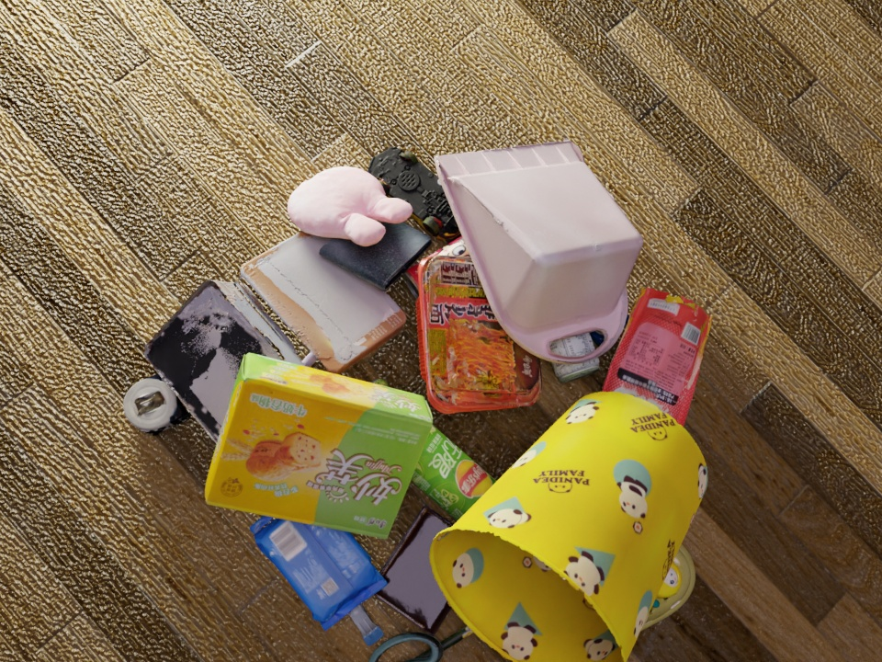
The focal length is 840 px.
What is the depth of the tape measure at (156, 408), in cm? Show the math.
Endpoints: (137, 381), (165, 429)
True size ≈ 6.7 cm
Apparent size = sqrt((165 - 137)^2 + (429 - 381)^2) = 56 px
Distance from the camera = focal length * true size / apparent size = 840 * 6.7 / 56 = 100.5 cm
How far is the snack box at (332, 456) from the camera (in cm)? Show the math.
Endpoints: (223, 426), (413, 473)
True size ≈ 21.5 cm
Apparent size = sqrt((413 - 223)^2 + (473 - 426)^2) = 196 px
Distance from the camera = focal length * true size / apparent size = 840 * 21.5 / 196 = 92.1 cm
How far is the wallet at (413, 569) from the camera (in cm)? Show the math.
Endpoints: (426, 507), (426, 632)
True size ≈ 15.1 cm
Apparent size = 632 - 507 = 125 px
Distance from the camera = focal length * true size / apparent size = 840 * 15.1 / 125 = 101.5 cm
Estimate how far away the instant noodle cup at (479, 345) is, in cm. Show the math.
Endpoints: (461, 247), (461, 412)
True size ≈ 20.1 cm
Apparent size = 412 - 247 = 165 px
Distance from the camera = focal length * true size / apparent size = 840 * 20.1 / 165 = 102.3 cm
